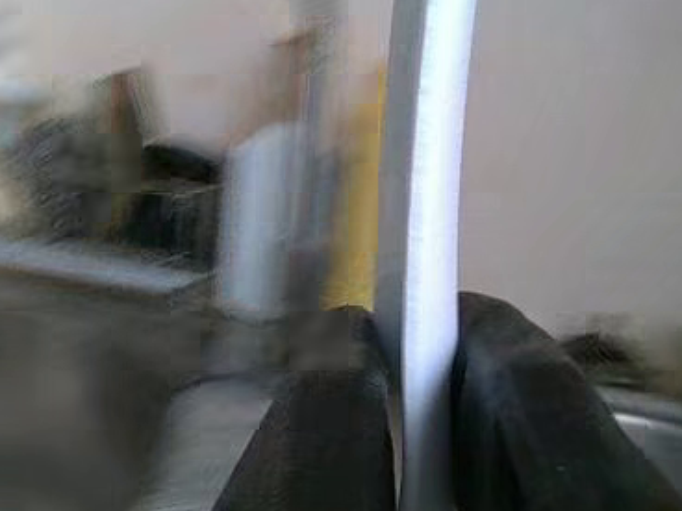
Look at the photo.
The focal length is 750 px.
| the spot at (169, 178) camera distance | 52 cm. |
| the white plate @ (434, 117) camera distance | 9 cm. |
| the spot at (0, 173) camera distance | 55 cm. |
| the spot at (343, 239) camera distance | 52 cm. |
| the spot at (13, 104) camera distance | 53 cm. |
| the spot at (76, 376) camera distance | 48 cm. |
